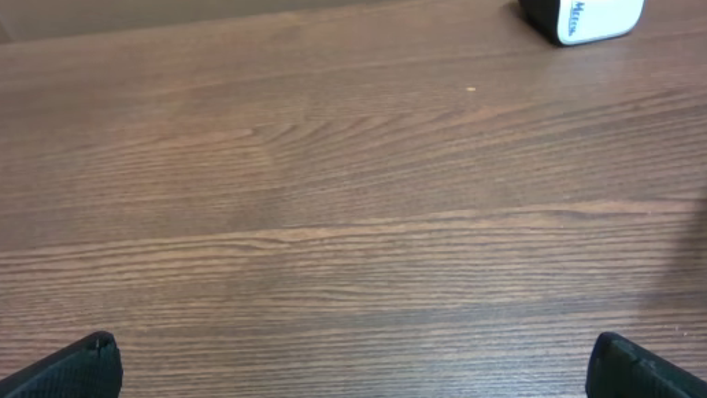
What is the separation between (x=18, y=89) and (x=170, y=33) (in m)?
0.182

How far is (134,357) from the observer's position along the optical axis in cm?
24.8

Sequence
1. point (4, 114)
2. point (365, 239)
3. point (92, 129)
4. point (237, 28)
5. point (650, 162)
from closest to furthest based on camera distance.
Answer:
point (365, 239) < point (650, 162) < point (92, 129) < point (4, 114) < point (237, 28)

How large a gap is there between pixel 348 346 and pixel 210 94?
1.013 ft

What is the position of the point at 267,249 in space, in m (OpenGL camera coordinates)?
(-0.057, -0.033, -0.296)

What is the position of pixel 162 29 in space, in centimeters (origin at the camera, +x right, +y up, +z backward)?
(-24.9, 22.0, -57.1)

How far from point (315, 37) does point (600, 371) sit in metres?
0.490

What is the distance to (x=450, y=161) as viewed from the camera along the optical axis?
0.342m

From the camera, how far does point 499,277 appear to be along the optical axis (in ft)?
0.872

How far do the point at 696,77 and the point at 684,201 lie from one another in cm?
16.8

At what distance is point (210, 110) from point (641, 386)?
411 millimetres

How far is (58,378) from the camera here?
75 mm

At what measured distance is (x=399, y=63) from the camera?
45.4 centimetres

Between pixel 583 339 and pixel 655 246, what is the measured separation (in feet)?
0.284

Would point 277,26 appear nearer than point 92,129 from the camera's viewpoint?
No

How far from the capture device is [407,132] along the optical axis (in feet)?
1.219

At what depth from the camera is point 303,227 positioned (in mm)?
307

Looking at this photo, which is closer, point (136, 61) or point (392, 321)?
point (392, 321)

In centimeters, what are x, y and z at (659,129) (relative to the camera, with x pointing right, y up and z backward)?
(23.9, 5.4, -34.9)

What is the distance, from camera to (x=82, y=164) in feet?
1.248

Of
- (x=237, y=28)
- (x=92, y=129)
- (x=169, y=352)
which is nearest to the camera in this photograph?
(x=169, y=352)

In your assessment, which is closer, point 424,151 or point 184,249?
point 184,249

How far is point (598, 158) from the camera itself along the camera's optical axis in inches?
13.03
